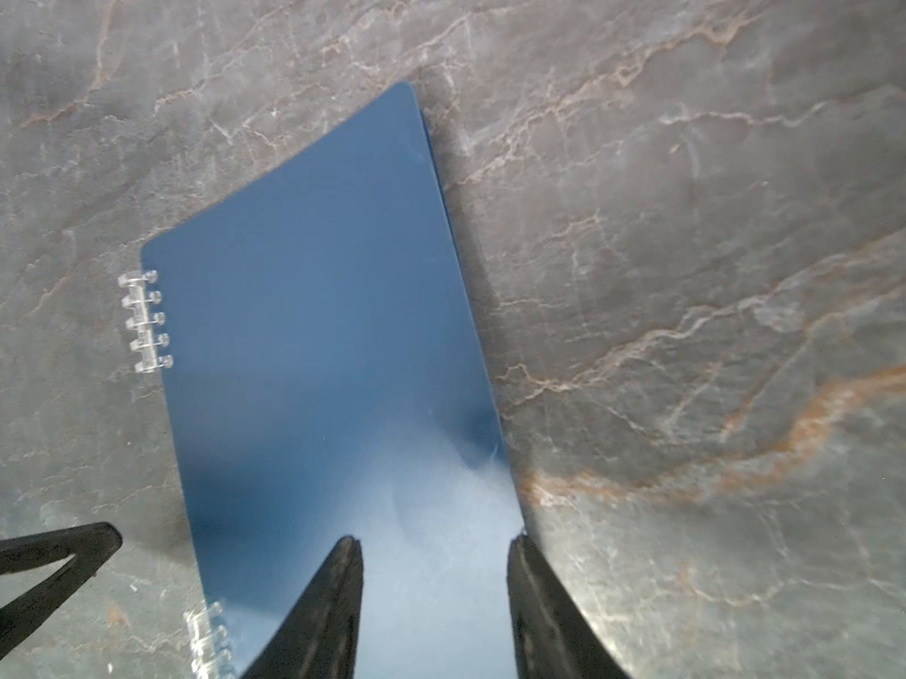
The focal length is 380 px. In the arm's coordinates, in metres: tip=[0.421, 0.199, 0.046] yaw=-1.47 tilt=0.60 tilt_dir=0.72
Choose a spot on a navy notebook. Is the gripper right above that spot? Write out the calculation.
Navy notebook: at (334, 418)
Where the gripper would land: (473, 503)
Error right in the image ≈ -0.054 m
Error up in the image ≈ 0.023 m
Image right, in the arm's axes = (cos(yaw), sin(yaw)) = (cos(-1.47), sin(-1.47)) = (0.101, -0.995)
Image up, in the arm's axes = (-sin(yaw), cos(yaw)) = (0.995, 0.101)
Move = error right * image right + error up * image up = -0.054 * (0.101, -0.995) + 0.023 * (0.995, 0.101) = (0.017, 0.056) m
New position = tip + move = (0.421, 0.199) + (0.017, 0.056) = (0.438, 0.255) m
Length of the move = sqrt(0.017^2 + 0.056^2) = 0.059 m
Lined up (within 0.02 m)? 0.059 >= 0.02, so no
